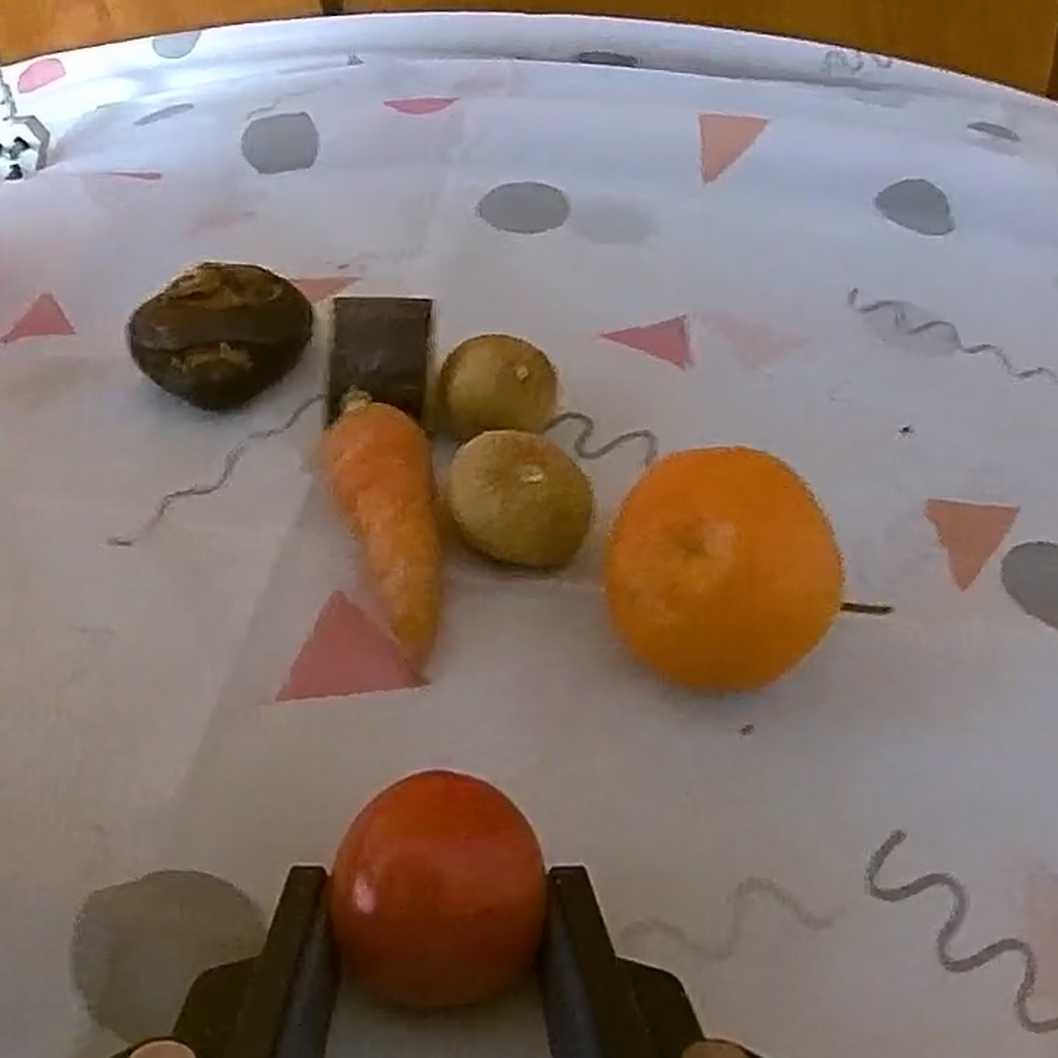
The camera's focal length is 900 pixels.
Suppose a haze effect is added that grows stronger toward the bottom of the picture; which of the carrot or the red tomato-like fruit at (441, 895) looks hazier?
the red tomato-like fruit

Scanning the image from right to left, is the large orange citrus fruit at (726, 565) passed before the red tomato-like fruit at (441, 895)?
yes

Between the claim that the carrot is further left than the large orange citrus fruit at (726, 565) and the claim that the large orange citrus fruit at (726, 565) is further left than the carrot, which is correct, the first claim or the second claim?
the first claim

If two balls were rolled at equal speed straight from the camera, one to the carrot and one to the red tomato-like fruit at (441, 895), which object would be hit later, the carrot or the red tomato-like fruit at (441, 895)?
the carrot

Would it be correct to say the carrot sits farther from the lens than the red tomato-like fruit at (441, 895)?
yes

Moving your eyes downward from the top of the picture, which do you hit first: the red tomato-like fruit at (441, 895) or the large orange citrus fruit at (726, 565)?
the large orange citrus fruit

